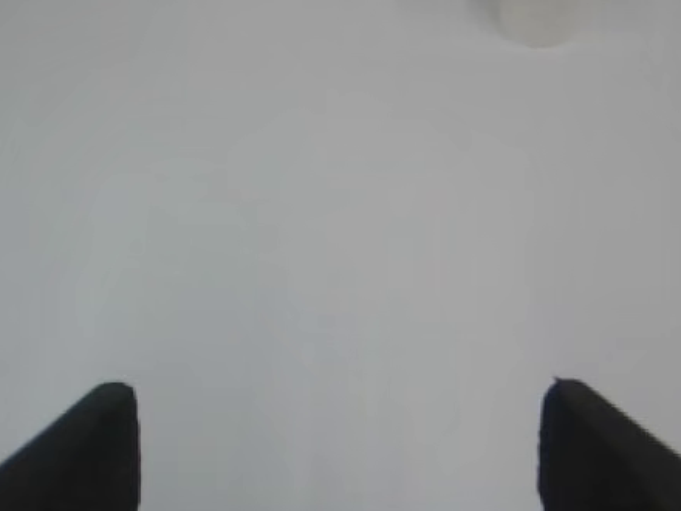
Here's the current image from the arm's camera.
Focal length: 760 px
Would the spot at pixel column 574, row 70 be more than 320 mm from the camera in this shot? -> yes
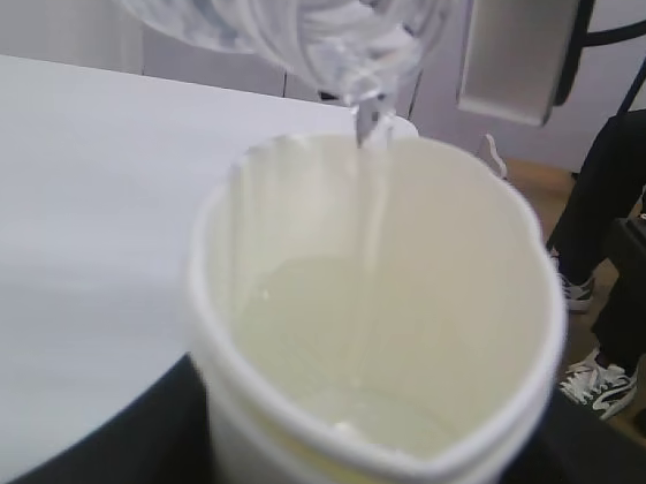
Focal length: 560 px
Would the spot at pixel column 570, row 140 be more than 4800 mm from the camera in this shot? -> no
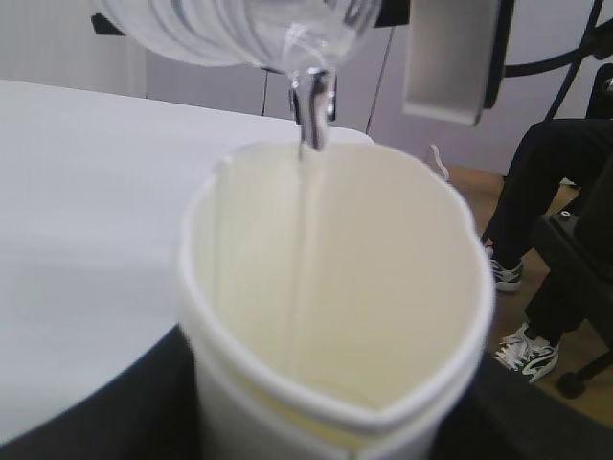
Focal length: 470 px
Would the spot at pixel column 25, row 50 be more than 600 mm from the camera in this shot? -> yes
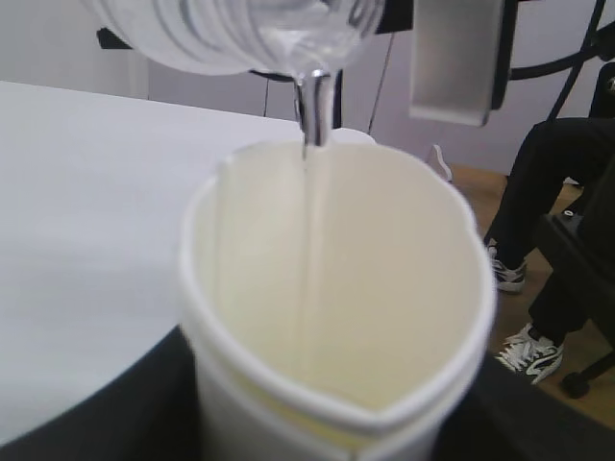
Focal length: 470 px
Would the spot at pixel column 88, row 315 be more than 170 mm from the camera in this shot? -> yes
